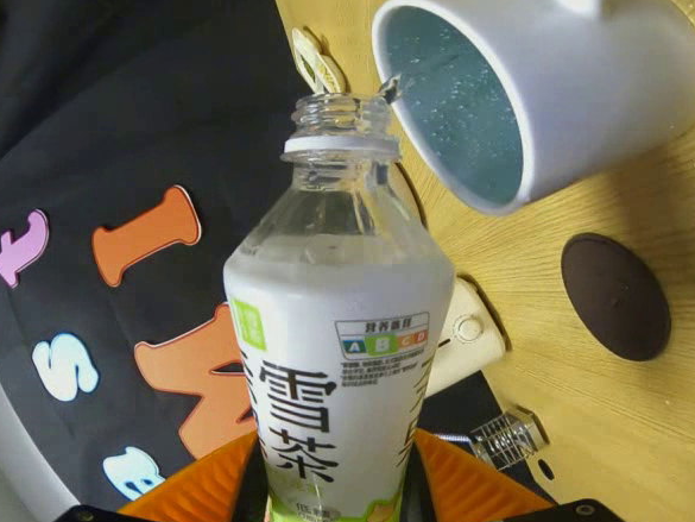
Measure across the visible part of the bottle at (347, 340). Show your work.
Real size ≈ 5.0 cm
Edges: (232, 316), (432, 359)
Size in pixels = √((432 - 232)² + (359 - 316)²) = 205 px
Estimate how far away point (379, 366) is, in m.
0.084
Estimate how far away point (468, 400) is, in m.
0.760
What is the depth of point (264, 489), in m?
0.111
